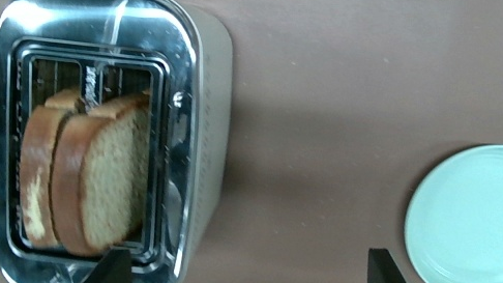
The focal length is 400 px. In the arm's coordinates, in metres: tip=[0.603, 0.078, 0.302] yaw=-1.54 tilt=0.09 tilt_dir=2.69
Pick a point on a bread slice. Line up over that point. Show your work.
Bread slice: pixel (101, 158)
Going straight down, the gripper lands at: (279, 112)
Error right in the image ≈ -0.113 m
Error up in the image ≈ 0.010 m, ignoring height (the point only appears below the landing spot because of the viewpoint)
Image right, in the arm's axes = (cos(yaw), sin(yaw)) = (cos(-1.54), sin(-1.54)) = (0.031, -1.000)
Image up, in the arm's axes = (-sin(yaw), cos(yaw)) = (1.000, 0.031)
Move = error right × image right + error up × image up = -0.113 × (0.031, -1.000) + 0.010 × (1.000, 0.031) = (0.006, 0.113) m
Target = tip + move = (0.603, 0.078) + (0.006, 0.113) = (0.609, 0.191) m
Length of the move = √(0.006² + 0.113²) = 0.113 m
Already lined up (within 0.02 m)? 0.113 ≥ 0.02, so no
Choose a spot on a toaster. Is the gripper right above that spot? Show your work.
Toaster: pixel (106, 38)
Going straight down, the gripper lands at: (279, 112)
Error right in the image ≈ -0.113 m
Error up in the image ≈ 0.091 m
Image right, in the arm's axes = (cos(yaw), sin(yaw)) = (cos(-1.54), sin(-1.54)) = (0.031, -1.000)
Image up, in the arm's axes = (-sin(yaw), cos(yaw)) = (1.000, 0.031)
Move = error right × image right + error up × image up = -0.113 × (0.031, -1.000) + 0.091 × (1.000, 0.031) = (0.087, 0.116) m
Target = tip + move = (0.603, 0.078) + (0.087, 0.116) = (0.690, 0.194) m
Length of the move = √(0.087² + 0.116²) = 0.145 m
Lined up (within 0.02 m)? 0.145 ≥ 0.02, so no
